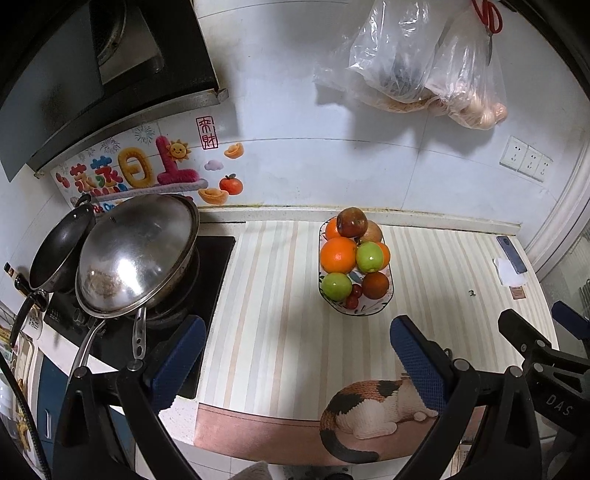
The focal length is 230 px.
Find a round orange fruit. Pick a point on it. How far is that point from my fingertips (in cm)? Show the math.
Where the fingertips would meet: at (296, 309), depth ≈ 13.1 cm
Round orange fruit: at (339, 252), depth ≈ 43.7 cm
Forward = object depth - fingertip depth = 43.7 - 13.1 = 30.6 cm
Right of the fingertips ≈ 8.2 cm
Down from the fingertips ≈ -3.1 cm
Distance = √(forward² + right² + down²) = √(30.6² + 8.2² + (-3.1)²) = 31.8 cm
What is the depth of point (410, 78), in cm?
22.0
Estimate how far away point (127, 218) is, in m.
0.339
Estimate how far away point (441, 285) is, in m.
0.459
